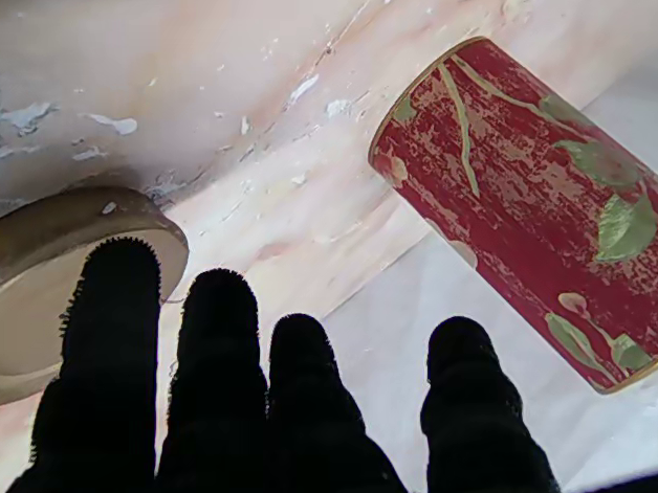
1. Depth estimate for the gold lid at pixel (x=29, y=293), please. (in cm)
About 16.3 cm from the camera.
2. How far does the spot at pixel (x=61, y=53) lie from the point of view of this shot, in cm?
It's about 13.1 cm away.
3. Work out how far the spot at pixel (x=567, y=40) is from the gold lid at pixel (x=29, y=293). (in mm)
About 413 mm.
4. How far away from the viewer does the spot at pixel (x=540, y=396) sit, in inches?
The spot at pixel (x=540, y=396) sits about 21.8 in away.
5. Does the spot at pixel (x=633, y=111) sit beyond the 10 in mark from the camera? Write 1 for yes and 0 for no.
1
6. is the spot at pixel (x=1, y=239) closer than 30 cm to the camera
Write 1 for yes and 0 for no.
1
